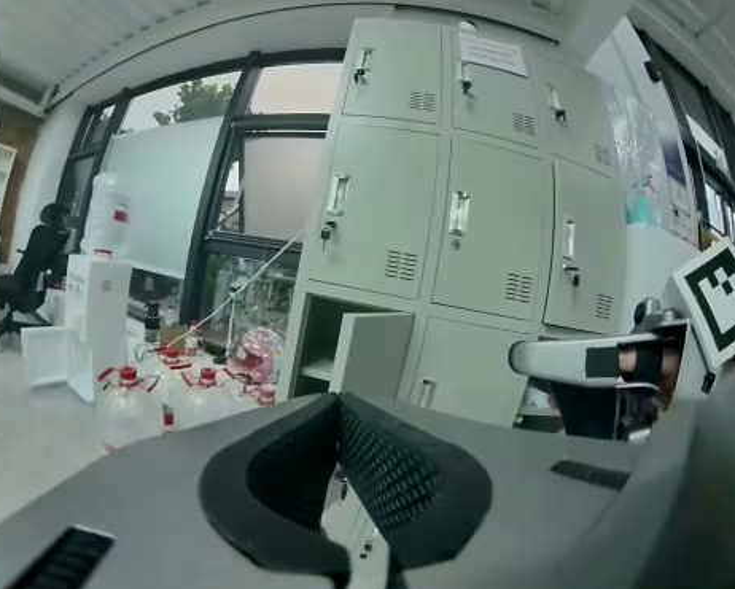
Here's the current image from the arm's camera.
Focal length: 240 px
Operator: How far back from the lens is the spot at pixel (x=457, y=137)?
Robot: Along the camera's viewing axis, the spot at pixel (x=457, y=137) is 545 millimetres out.
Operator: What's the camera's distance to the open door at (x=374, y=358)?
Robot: The estimated depth of the open door at (x=374, y=358) from the camera is 417 millimetres.
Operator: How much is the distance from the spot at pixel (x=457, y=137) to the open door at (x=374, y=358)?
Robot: The spot at pixel (x=457, y=137) and the open door at (x=374, y=358) sit about 576 millimetres from each other.
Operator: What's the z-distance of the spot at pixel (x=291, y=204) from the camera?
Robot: The range from the camera to the spot at pixel (x=291, y=204) is 1411 millimetres.
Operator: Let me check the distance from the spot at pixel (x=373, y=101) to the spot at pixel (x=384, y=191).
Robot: The estimated distance from the spot at pixel (x=384, y=191) to the spot at pixel (x=373, y=101) is 280 millimetres.
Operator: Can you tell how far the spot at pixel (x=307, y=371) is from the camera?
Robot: The distance from the camera to the spot at pixel (x=307, y=371) is 616 millimetres.
